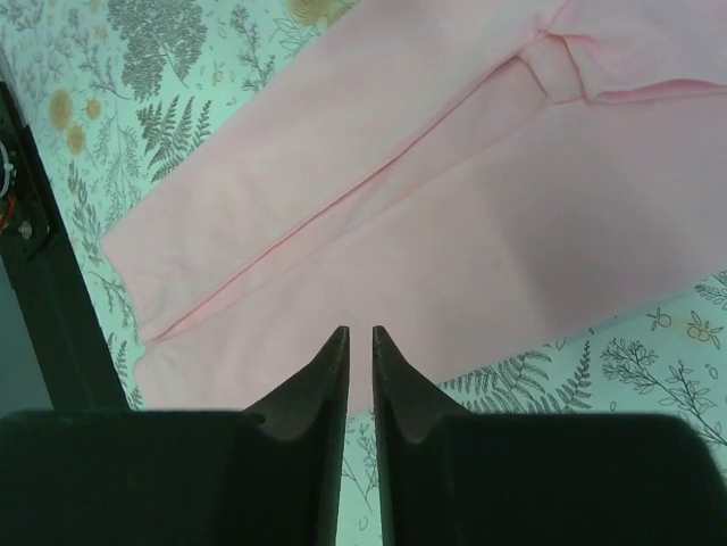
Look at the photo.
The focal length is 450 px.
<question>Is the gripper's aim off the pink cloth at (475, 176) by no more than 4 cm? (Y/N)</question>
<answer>N</answer>
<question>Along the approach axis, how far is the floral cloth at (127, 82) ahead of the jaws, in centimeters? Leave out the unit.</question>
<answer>30.0</answer>
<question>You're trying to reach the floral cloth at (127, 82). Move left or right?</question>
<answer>left</answer>
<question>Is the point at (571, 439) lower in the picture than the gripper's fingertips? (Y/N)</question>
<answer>Y</answer>
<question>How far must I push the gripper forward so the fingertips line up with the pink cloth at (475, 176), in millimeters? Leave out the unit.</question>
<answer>125</answer>
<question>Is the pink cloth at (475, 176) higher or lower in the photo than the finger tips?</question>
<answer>higher</answer>
